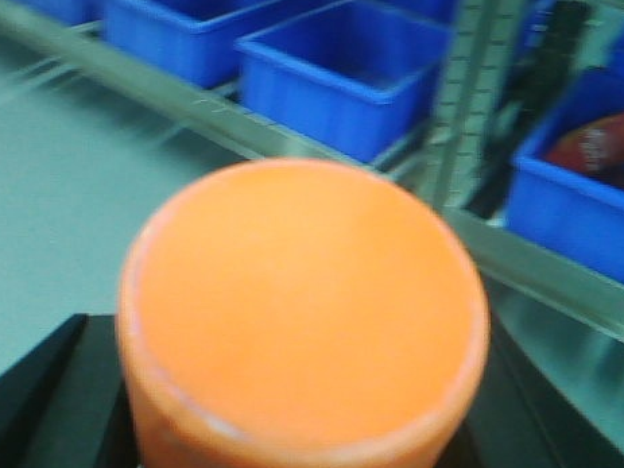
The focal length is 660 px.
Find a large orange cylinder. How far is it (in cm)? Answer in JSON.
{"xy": [301, 302], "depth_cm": 9.0}
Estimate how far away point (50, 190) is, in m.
1.794
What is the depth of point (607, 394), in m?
1.347
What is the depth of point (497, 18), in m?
1.078
